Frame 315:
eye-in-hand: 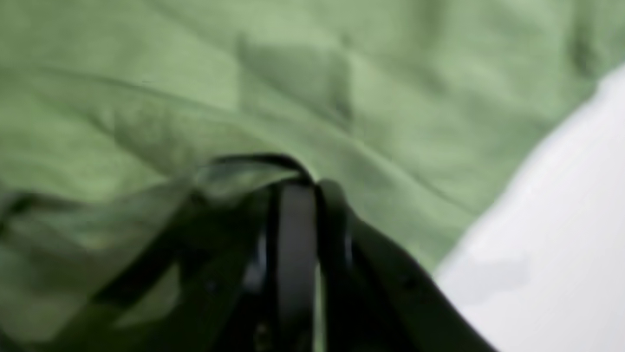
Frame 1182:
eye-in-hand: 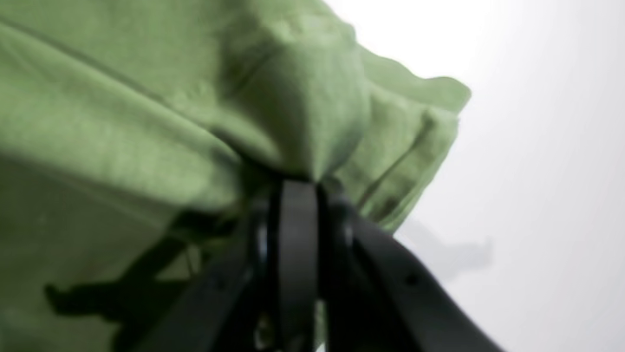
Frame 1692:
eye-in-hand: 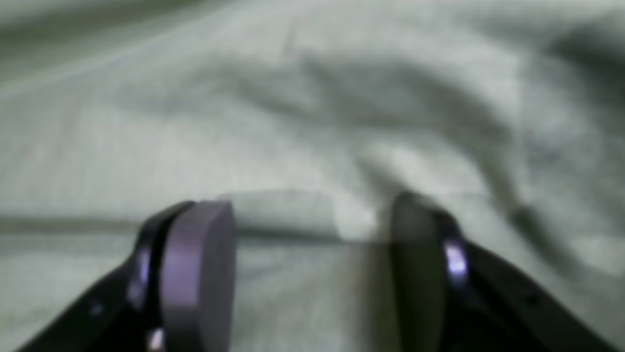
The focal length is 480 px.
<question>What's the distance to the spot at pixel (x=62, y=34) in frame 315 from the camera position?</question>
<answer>12.5 centimeters</answer>
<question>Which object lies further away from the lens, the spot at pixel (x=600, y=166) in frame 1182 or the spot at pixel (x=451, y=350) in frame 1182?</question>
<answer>the spot at pixel (x=600, y=166) in frame 1182</answer>
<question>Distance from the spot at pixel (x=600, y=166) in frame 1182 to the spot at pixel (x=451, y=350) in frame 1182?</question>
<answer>24.8 centimeters</answer>
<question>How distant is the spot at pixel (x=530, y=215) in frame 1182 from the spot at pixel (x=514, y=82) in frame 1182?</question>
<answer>6.9 centimeters</answer>
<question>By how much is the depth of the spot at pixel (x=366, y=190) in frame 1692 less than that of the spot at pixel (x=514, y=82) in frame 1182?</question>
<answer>13.1 centimeters</answer>
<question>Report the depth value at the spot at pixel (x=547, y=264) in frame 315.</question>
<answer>19.8 centimeters</answer>
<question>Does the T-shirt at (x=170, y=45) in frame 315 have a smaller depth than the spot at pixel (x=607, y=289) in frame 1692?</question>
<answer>nope</answer>
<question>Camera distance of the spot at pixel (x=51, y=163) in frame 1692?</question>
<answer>12.6 centimeters</answer>
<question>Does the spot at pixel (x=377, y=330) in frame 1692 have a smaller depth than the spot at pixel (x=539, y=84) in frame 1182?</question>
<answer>yep</answer>
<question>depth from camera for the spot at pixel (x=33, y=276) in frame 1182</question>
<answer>15.1 centimeters</answer>
